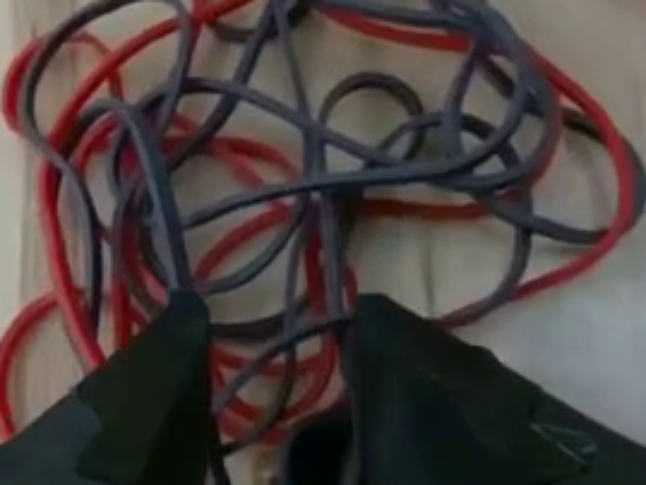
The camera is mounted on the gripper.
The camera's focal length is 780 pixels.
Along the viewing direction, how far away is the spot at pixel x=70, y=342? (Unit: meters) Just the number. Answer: 0.137
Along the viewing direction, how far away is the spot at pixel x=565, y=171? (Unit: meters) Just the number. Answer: 0.135
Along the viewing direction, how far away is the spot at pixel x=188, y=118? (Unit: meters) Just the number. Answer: 0.143
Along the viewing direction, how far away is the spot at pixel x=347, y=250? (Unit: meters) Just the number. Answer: 0.135
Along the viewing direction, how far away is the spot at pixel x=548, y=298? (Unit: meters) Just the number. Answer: 0.131
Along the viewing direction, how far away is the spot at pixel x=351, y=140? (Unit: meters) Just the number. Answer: 0.133
